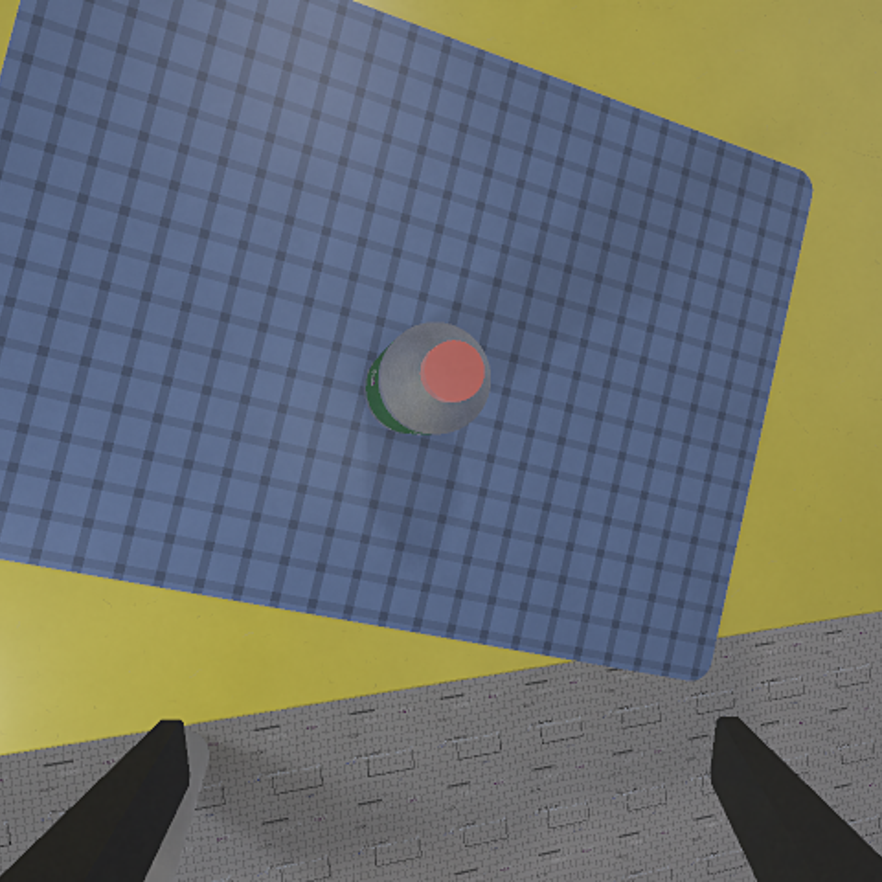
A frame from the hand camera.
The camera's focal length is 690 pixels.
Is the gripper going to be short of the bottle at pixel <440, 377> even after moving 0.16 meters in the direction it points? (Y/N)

Y

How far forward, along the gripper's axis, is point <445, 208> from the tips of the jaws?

424 millimeters.

